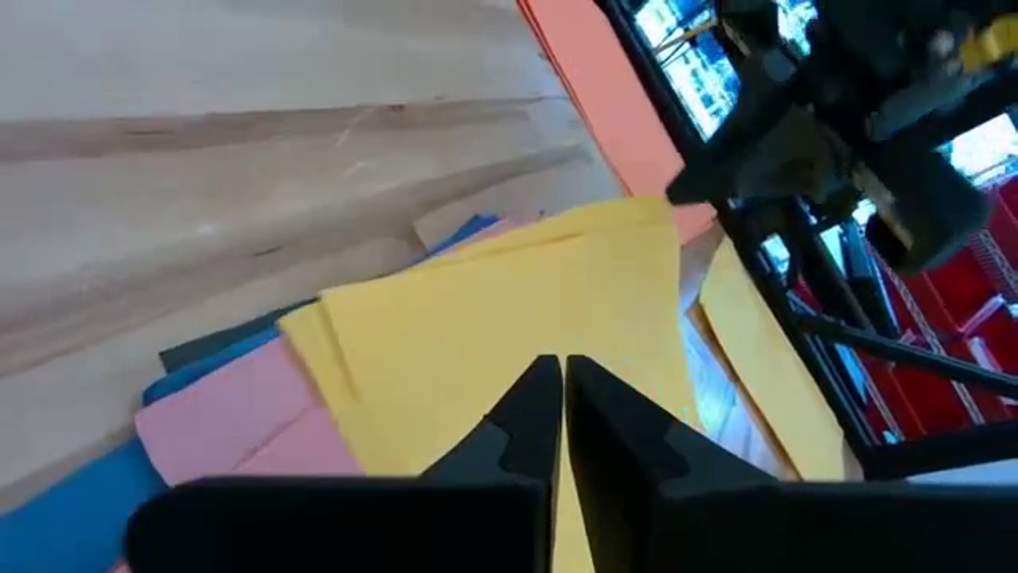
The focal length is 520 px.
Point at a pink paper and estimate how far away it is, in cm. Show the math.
Pixel: (207, 427)
Endpoints: (152, 458), (304, 378)
Apparent size = √((304 − 152)² + (458 − 378)²) = 172 px
Real size ≈ 4.9 cm
Distance from the camera = focal length × real size / apparent size = 520 × 4.9 / 172 = 14.8 cm
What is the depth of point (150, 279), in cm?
15.3
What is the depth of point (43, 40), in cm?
15.8
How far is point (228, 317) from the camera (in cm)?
16.5
